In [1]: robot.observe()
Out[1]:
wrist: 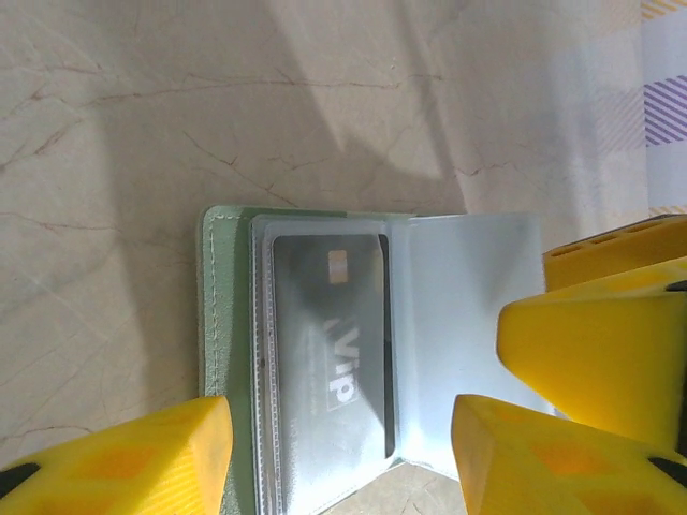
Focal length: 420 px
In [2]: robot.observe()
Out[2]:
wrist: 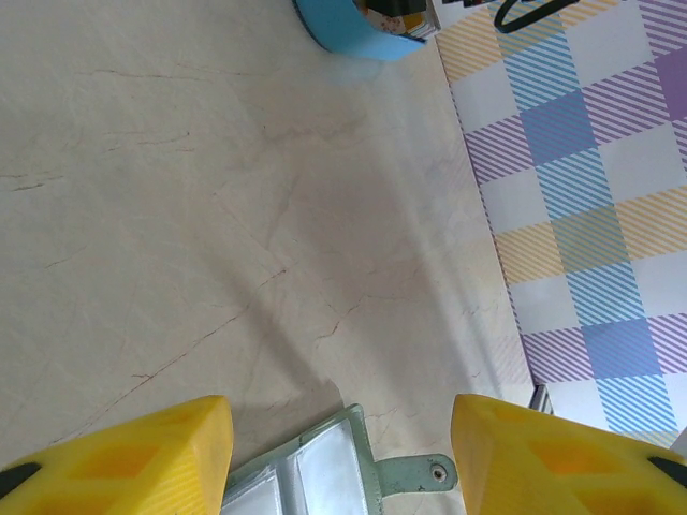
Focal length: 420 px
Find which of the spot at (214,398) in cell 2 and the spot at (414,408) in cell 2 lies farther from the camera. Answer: the spot at (414,408) in cell 2
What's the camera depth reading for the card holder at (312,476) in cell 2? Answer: 8.2 inches
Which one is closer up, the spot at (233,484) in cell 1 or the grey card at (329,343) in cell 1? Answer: the spot at (233,484) in cell 1
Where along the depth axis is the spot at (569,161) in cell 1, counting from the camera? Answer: 13.3 inches
